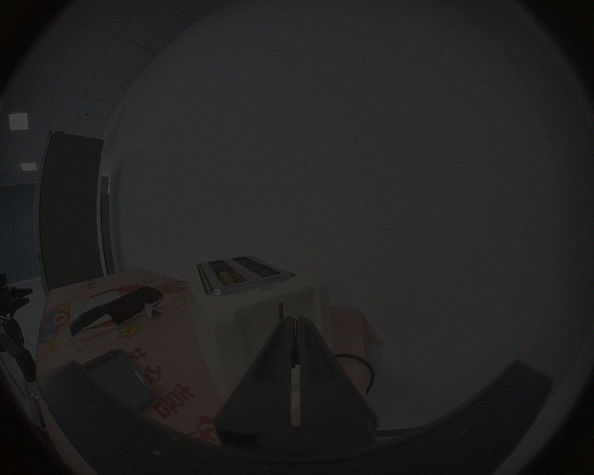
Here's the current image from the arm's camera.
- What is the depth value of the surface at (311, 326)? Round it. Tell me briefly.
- It's roughly 8 centimeters from the lens.
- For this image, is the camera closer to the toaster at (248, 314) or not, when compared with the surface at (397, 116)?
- Yes
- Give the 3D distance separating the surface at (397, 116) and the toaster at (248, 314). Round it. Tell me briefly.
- Straight line: 50 centimeters.
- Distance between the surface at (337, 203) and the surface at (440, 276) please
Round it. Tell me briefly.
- I'd say 32 centimeters.
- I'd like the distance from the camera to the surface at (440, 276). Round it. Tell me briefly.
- Close to 31 centimeters.
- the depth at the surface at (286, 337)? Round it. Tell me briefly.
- Depth: 7 centimeters.
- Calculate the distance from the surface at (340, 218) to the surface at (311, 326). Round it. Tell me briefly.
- Around 33 centimeters.
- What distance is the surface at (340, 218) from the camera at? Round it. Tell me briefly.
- Around 38 centimeters.
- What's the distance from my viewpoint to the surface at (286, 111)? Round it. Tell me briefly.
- I'd estimate 38 centimeters.
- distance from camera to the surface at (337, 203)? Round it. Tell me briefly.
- About 38 centimeters from the camera.
